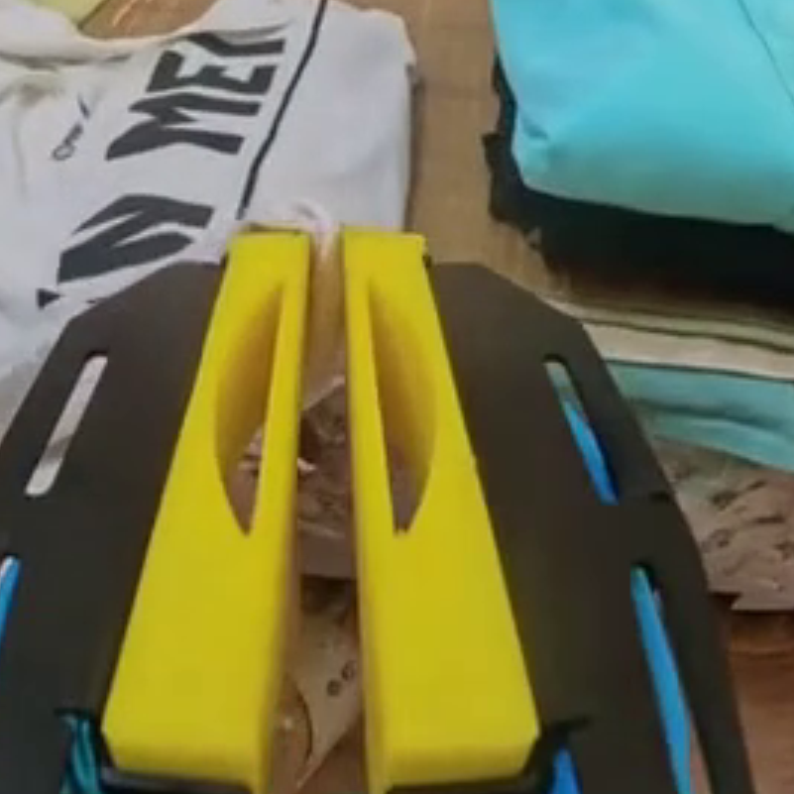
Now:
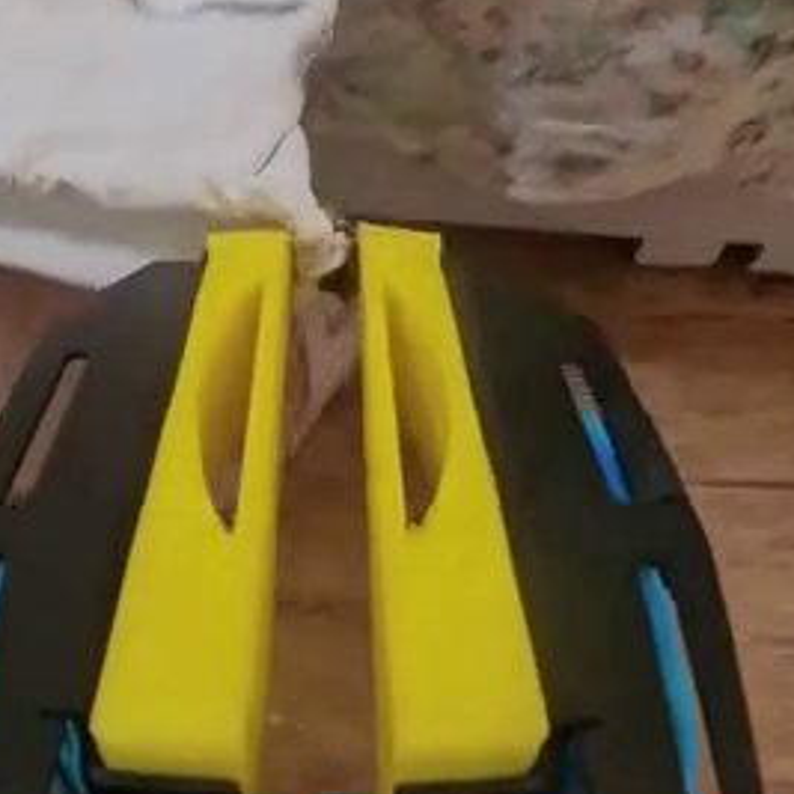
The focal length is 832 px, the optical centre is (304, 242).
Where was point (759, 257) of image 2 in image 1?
[737, 601]
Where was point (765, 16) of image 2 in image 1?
[727, 477]
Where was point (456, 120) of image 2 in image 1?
hidden
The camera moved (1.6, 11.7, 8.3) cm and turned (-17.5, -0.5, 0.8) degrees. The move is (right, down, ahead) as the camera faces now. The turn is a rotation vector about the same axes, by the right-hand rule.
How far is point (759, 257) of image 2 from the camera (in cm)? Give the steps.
Match in image 1: (737, 601)
Lens distortion: too large to triangulate
Depth ≈ 78.5 cm
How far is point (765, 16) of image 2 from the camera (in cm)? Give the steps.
Match in image 1: (727, 477)
Lens distortion: too large to triangulate
Depth ≈ 40.4 cm
